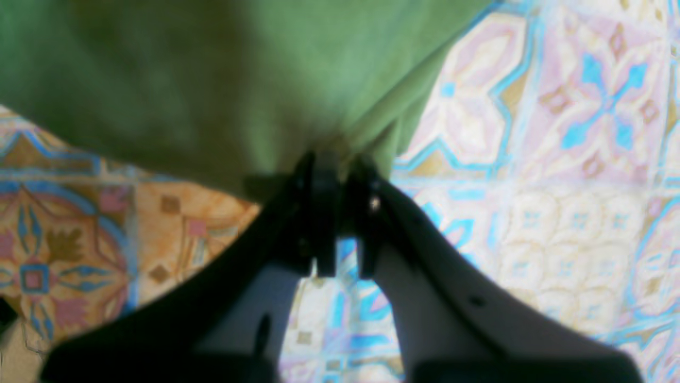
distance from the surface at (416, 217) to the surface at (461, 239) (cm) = 8.2
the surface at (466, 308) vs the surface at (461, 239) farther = surface at (461, 239)
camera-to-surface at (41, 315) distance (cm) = 12.6
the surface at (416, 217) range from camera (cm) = 8.2
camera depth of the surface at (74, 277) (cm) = 12.5
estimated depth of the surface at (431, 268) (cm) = 6.5
